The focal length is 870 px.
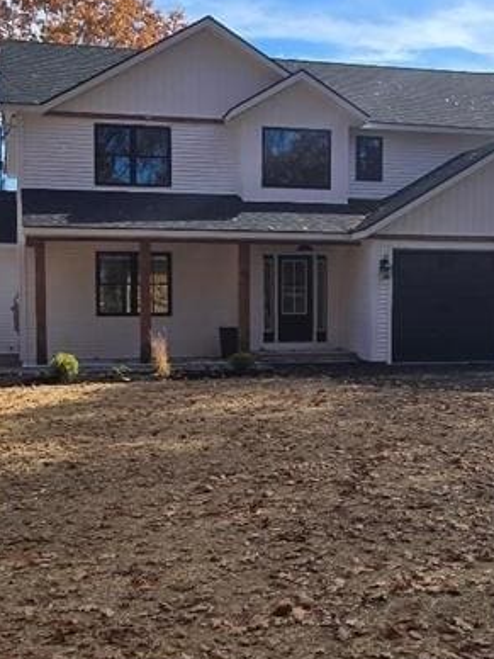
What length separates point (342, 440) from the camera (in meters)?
9.41

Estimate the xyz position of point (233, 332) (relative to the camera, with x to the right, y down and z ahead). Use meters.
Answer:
(-0.31, 0.07, 19.42)

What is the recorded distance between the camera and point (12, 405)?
41.8 ft

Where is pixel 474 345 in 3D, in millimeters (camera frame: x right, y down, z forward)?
(4973, 370, 19218)

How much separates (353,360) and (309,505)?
1242 centimetres

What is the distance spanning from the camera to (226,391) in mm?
13939

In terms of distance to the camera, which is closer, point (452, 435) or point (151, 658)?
point (151, 658)

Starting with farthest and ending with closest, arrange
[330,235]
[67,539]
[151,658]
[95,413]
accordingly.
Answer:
[330,235]
[95,413]
[67,539]
[151,658]

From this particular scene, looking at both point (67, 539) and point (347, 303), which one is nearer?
point (67, 539)

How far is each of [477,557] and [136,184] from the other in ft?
48.9

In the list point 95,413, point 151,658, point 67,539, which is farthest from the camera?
point 95,413

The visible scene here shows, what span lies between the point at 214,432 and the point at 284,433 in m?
0.84

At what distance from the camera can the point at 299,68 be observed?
20867 millimetres

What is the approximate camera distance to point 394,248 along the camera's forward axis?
18.5 meters

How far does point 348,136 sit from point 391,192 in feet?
5.81

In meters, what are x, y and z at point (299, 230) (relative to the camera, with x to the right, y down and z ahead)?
(1.08, -2.04, 18.19)

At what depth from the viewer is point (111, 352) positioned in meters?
19.1

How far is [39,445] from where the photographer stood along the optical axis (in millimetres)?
9360

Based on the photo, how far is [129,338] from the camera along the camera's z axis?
1923cm

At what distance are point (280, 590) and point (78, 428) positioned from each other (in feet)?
19.5

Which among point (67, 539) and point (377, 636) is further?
point (67, 539)

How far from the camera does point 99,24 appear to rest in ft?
102

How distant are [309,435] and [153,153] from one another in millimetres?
11100
